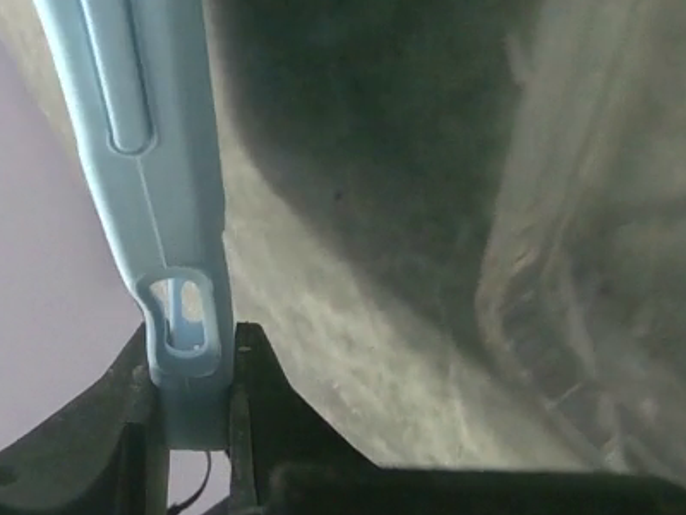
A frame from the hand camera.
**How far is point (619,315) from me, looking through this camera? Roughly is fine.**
Approximately 0.09 m.

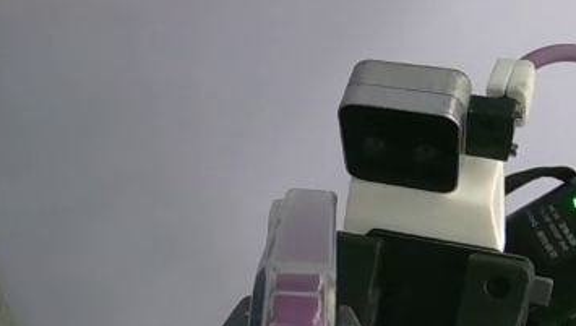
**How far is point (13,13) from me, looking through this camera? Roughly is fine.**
Approximately 0.77 m.

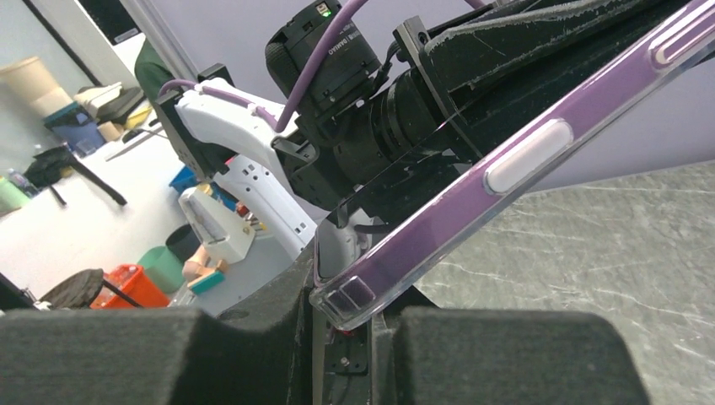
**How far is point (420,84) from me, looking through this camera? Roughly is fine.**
Approximately 0.16 m.

